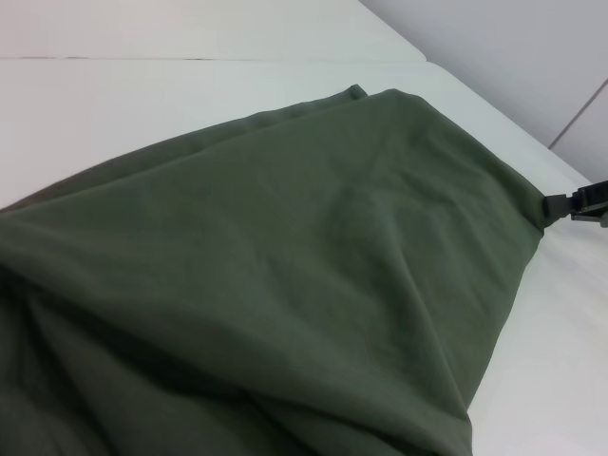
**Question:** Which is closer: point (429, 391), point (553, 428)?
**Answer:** point (429, 391)

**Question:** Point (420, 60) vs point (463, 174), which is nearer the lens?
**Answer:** Point (463, 174), by the look of it.

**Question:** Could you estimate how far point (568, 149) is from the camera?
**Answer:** It's 81.4 cm away.

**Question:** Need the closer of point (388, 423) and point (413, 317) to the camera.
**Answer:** point (388, 423)

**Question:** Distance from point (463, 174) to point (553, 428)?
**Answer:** Around 22.3 cm, point to point.

